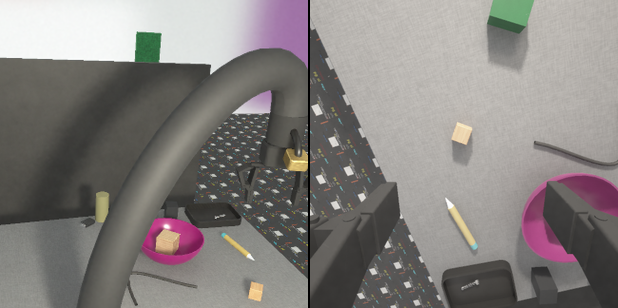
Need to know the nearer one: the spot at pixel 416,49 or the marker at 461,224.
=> the spot at pixel 416,49
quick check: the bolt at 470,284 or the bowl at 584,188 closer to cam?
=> the bowl
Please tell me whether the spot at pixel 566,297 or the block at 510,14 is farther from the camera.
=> the spot at pixel 566,297
